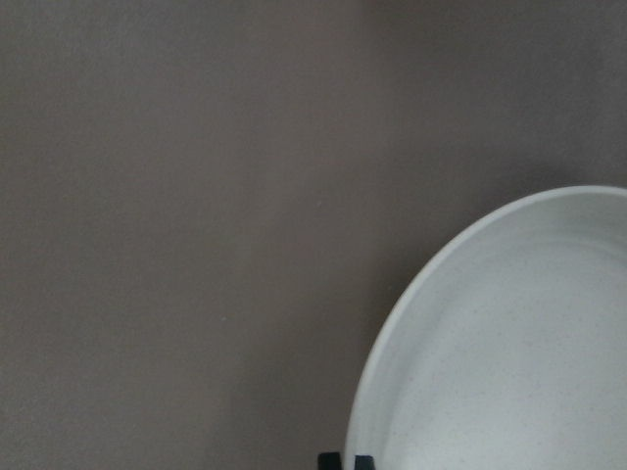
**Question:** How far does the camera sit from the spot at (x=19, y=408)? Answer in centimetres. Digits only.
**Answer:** 18.7

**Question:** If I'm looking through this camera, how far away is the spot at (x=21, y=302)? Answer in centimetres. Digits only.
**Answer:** 18.8

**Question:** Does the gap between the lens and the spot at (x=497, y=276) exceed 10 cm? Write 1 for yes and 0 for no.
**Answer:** 1

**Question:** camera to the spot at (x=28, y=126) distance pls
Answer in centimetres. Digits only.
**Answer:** 19.1

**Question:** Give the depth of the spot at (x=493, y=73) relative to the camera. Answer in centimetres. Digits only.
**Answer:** 20.6

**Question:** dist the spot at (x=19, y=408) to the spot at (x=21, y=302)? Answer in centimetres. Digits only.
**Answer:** 4.4

